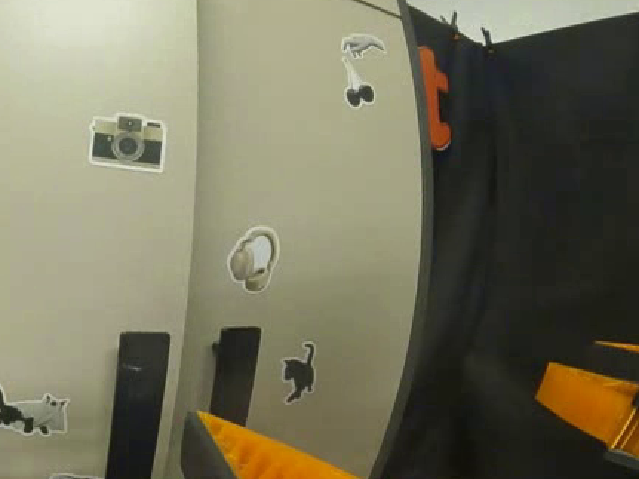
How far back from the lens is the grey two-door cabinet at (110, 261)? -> Roughly 25.1 centimeters.
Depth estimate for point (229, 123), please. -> Roughly 32.0 centimeters.
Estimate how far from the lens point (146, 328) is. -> Roughly 26.4 centimeters.
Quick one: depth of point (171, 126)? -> Roughly 27.2 centimeters.
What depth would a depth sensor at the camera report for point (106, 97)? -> Roughly 24.8 centimeters.
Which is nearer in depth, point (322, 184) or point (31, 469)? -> Point (31, 469).
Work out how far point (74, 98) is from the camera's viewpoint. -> Roughly 23.8 centimeters.
